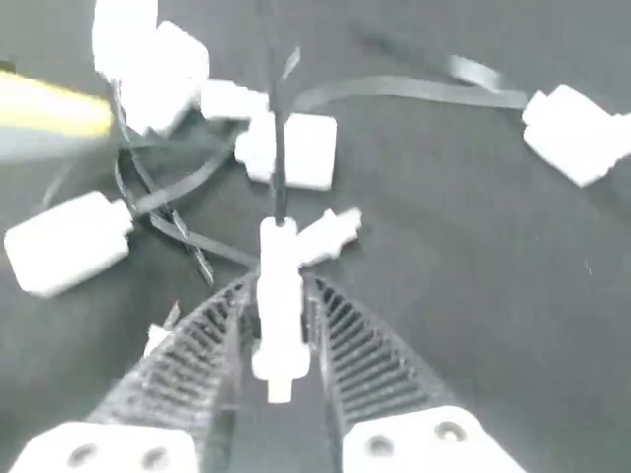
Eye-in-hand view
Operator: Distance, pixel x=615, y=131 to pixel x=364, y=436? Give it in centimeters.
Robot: 25.3 cm
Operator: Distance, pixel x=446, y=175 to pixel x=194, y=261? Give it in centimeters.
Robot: 15.4 cm
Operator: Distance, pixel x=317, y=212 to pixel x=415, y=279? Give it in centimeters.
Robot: 6.5 cm
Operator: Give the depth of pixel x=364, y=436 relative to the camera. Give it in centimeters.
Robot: 7.5 cm
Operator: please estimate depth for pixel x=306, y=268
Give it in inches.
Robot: 9.4 in
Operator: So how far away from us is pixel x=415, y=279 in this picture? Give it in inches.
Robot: 9.6 in
